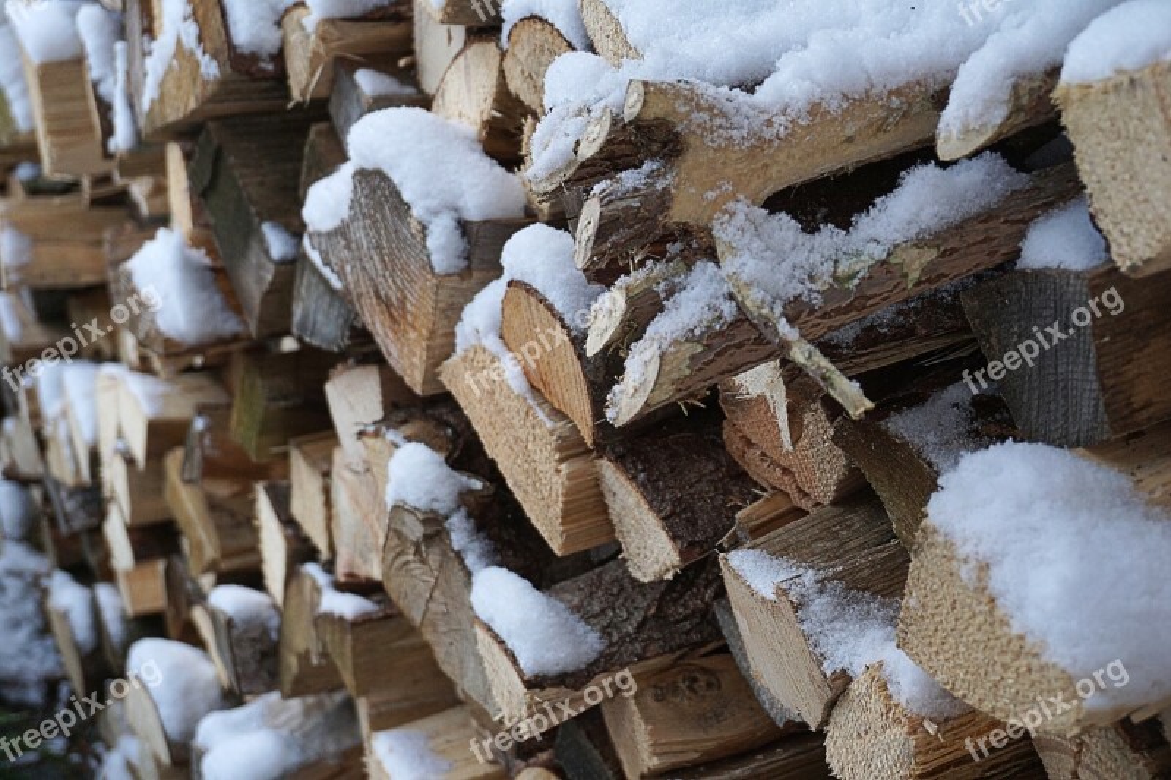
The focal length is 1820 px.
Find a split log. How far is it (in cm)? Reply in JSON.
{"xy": [846, 302], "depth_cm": 89.4}
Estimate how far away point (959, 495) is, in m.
0.88
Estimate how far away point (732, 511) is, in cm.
109.2
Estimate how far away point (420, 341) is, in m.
1.21
